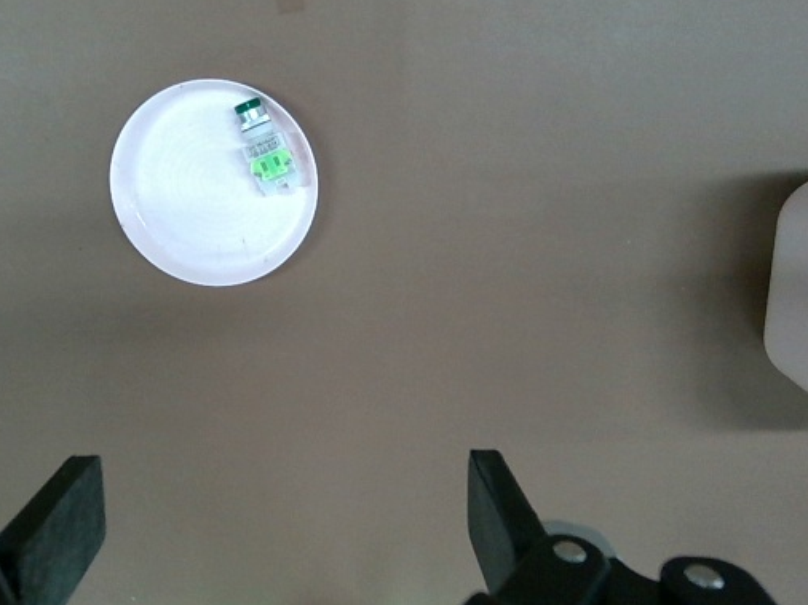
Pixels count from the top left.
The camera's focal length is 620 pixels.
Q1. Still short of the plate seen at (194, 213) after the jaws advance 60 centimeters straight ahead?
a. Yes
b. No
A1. b

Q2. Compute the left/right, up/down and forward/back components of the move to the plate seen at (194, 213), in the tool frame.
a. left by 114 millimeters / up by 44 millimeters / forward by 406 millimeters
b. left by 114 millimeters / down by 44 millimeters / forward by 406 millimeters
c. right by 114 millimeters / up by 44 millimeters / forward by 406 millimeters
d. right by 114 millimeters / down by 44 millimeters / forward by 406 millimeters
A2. a

